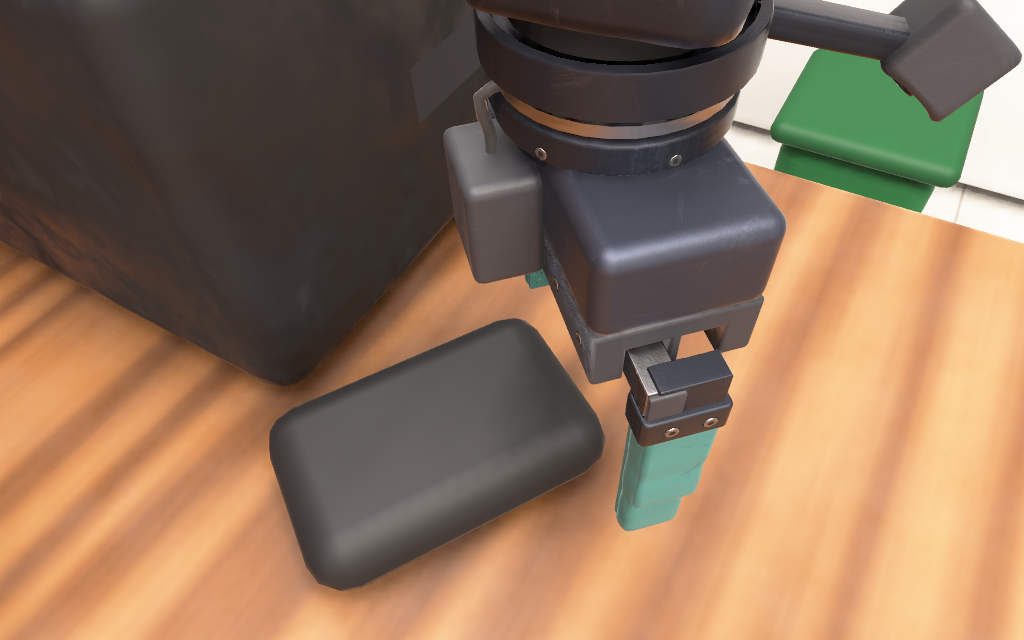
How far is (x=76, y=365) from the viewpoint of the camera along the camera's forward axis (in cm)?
37.9

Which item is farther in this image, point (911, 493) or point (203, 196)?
point (911, 493)

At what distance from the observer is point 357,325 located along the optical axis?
1.272 feet

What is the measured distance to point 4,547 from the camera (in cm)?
31.5

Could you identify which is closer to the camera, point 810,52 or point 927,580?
point 927,580

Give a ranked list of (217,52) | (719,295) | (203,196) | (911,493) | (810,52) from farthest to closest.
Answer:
(810,52) > (911,493) > (203,196) > (217,52) > (719,295)

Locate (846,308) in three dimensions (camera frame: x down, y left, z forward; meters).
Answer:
(-0.006, -0.181, 0.380)

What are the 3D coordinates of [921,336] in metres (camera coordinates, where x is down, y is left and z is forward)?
(0.009, -0.214, 0.366)

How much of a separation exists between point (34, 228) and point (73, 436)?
0.11m

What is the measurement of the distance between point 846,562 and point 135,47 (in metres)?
0.32

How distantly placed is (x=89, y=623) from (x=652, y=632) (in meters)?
0.23

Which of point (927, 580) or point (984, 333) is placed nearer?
point (927, 580)

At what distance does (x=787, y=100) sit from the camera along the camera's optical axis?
1.19 m

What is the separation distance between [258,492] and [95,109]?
0.587 feet

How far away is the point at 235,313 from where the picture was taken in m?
0.30

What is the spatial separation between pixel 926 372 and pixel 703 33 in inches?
11.45

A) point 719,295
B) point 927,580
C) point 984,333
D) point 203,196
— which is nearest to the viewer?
point 719,295

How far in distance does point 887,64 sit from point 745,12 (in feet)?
0.20

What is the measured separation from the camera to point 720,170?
0.17 metres

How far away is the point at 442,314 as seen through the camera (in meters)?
0.39

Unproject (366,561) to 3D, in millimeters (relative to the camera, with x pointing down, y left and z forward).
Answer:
(95, 57, 276)

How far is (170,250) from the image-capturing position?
0.28 meters

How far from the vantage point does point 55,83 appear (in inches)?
9.12
